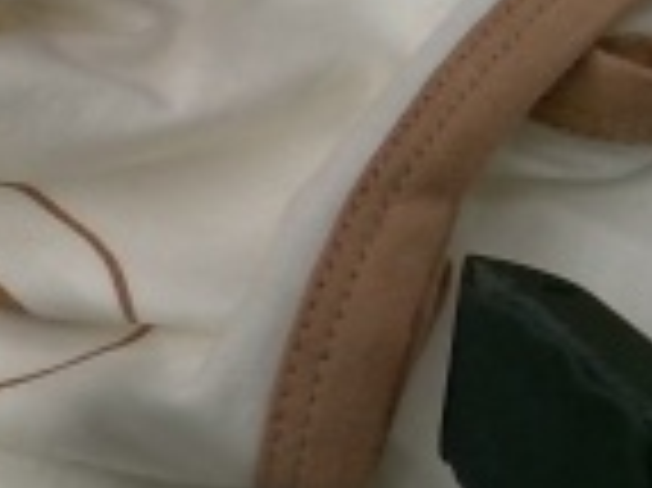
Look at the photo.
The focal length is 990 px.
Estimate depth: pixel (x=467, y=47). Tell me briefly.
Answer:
The distance between the lens and pixel (x=467, y=47) is 12.5 centimetres.
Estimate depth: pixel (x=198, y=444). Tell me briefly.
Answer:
The distance between the lens and pixel (x=198, y=444) is 12.1 centimetres.
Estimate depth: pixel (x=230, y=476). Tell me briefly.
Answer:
The distance between the lens and pixel (x=230, y=476) is 12.0 centimetres.
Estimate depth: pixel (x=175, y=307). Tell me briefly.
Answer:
The distance between the lens and pixel (x=175, y=307) is 12.8 centimetres.
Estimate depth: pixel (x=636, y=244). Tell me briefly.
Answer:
The distance between the lens and pixel (x=636, y=244) is 14.4 centimetres.
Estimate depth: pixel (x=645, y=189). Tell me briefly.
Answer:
The distance between the lens and pixel (x=645, y=189) is 14.7 centimetres.
